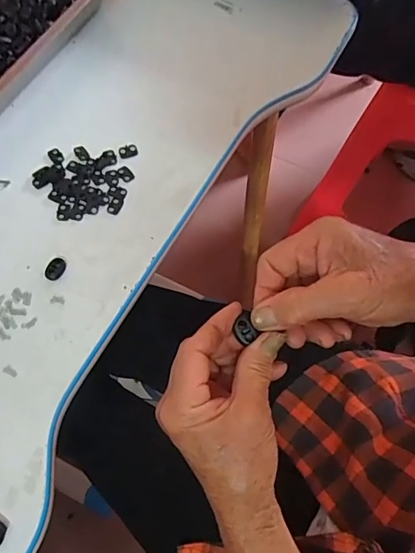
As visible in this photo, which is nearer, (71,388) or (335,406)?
(71,388)

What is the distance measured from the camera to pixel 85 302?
37.8 cm

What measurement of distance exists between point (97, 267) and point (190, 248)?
72.8 cm

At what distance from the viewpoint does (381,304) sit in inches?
10.83

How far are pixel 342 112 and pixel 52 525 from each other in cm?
124.1

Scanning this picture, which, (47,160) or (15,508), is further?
(47,160)

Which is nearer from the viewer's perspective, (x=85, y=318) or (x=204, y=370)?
(x=204, y=370)

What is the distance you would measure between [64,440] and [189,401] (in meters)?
0.28

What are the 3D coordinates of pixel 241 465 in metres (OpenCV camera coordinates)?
(0.020, 0.115, 0.259)

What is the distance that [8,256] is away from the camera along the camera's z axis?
1.296 feet

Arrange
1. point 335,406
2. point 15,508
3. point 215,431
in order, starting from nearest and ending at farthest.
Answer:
point 215,431, point 15,508, point 335,406

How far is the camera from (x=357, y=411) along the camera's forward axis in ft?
1.31

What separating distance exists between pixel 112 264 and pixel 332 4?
0.43 meters

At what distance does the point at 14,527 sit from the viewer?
0.924 feet

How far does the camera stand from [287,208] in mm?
1496

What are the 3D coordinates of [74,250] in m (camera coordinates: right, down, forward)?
(-0.121, -0.020, 0.404)

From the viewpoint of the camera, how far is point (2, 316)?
365mm

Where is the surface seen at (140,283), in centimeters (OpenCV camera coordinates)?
(-6.0, 1.0, 39.1)

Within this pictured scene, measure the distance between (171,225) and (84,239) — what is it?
80 millimetres

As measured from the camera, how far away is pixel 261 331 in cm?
29.8

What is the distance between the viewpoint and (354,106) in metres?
1.30

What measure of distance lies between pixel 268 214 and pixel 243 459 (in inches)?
51.08

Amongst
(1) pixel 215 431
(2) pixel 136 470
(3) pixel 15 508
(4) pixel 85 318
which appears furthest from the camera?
(2) pixel 136 470
